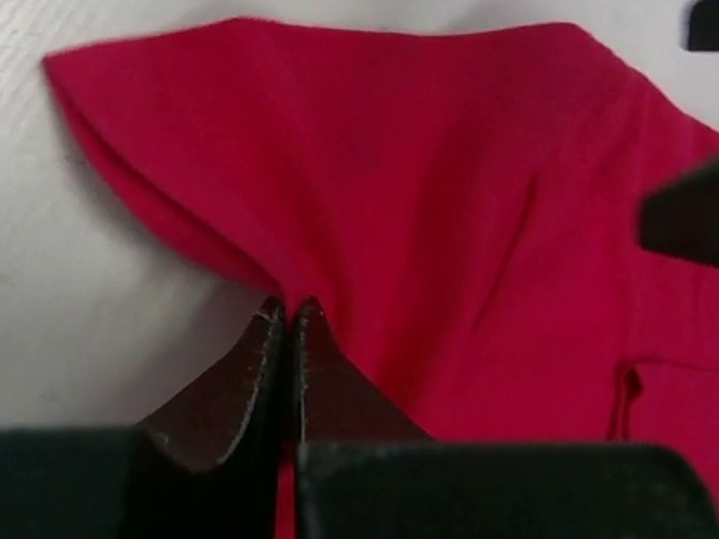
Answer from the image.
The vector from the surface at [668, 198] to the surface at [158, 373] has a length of 11cm.
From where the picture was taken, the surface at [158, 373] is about 15cm away.
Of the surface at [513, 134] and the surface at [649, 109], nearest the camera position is the surface at [513, 134].
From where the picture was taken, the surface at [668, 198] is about 12cm away.
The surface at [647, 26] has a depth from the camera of 26cm.
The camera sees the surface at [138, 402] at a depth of 15cm.
